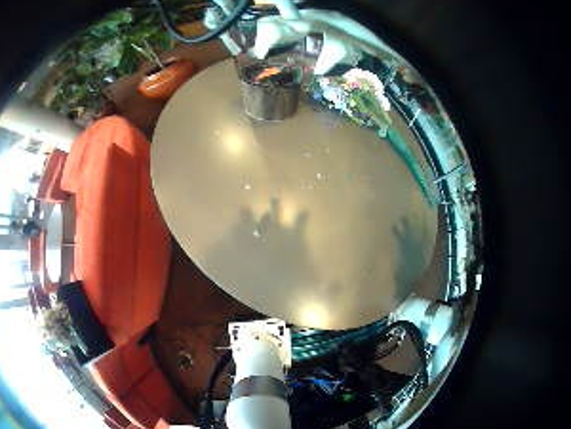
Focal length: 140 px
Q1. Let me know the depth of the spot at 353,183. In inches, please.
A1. Somewhere near 11.7 in.

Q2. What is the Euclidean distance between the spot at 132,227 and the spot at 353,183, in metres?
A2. It's about 0.879 m.

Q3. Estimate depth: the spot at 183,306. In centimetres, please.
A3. That's 70.9 cm.

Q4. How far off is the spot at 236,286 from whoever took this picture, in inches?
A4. Maybe 8.2 in.

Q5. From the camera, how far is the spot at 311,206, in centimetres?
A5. 26.5 cm.

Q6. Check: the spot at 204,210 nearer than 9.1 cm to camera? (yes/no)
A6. No.

